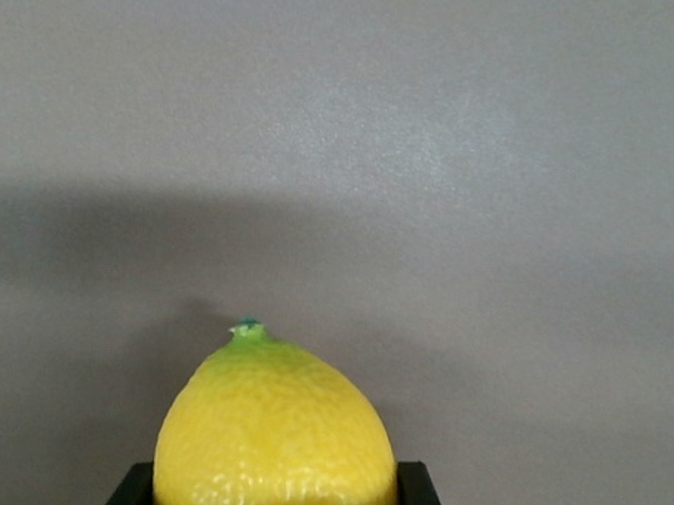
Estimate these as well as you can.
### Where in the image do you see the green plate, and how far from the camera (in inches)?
Not in frame

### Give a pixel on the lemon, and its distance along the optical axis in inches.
(273, 458), 4.8 inches

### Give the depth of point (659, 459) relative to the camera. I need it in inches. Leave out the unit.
8.2

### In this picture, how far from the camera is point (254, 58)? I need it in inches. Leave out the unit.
7.1

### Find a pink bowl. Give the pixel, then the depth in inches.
Pink bowl not visible

